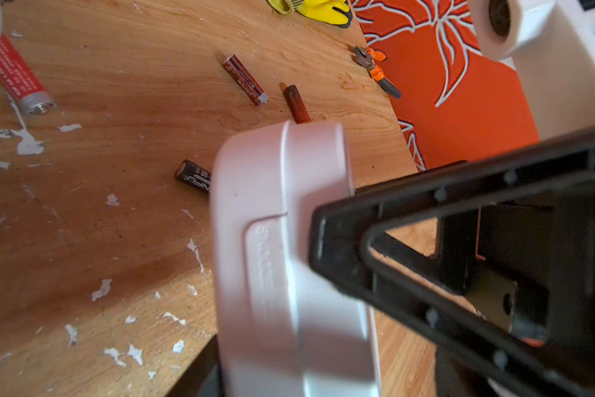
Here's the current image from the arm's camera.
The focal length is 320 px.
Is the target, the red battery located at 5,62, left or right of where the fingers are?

Left.

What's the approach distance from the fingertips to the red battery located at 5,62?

9.5 centimetres.

